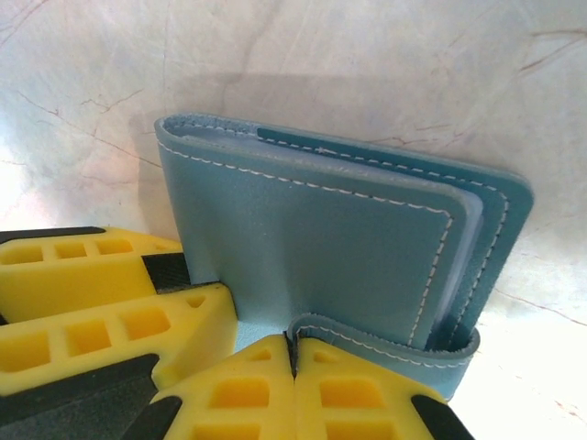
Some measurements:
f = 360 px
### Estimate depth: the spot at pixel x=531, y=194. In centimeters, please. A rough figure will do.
Roughly 7 centimeters

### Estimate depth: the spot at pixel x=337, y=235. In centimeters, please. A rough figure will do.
Roughly 7 centimeters

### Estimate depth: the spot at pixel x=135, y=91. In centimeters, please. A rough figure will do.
Roughly 10 centimeters

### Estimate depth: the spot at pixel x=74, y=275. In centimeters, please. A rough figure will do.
Roughly 10 centimeters

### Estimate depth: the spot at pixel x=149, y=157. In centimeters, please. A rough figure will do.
Roughly 11 centimeters

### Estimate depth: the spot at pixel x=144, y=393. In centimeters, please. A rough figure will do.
Roughly 7 centimeters

